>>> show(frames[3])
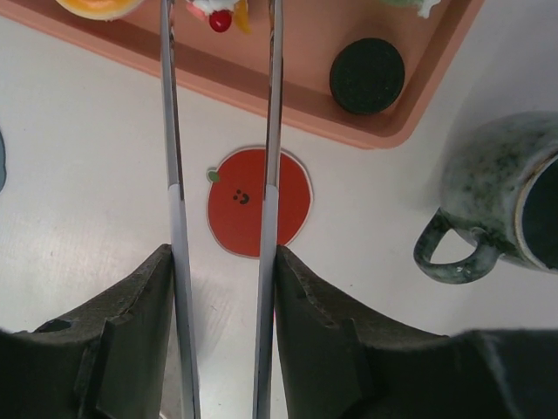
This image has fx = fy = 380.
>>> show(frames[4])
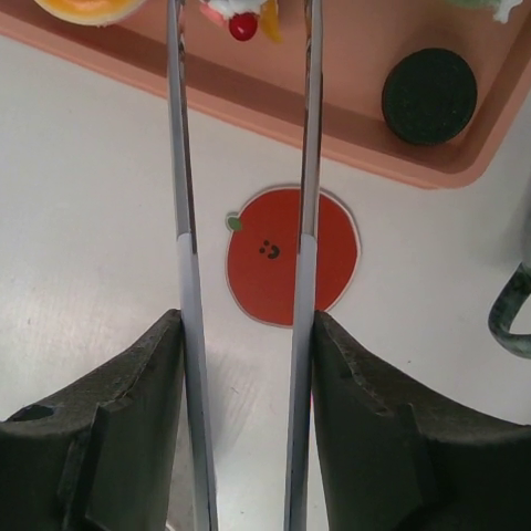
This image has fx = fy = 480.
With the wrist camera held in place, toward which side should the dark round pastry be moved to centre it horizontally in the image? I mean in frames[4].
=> Left
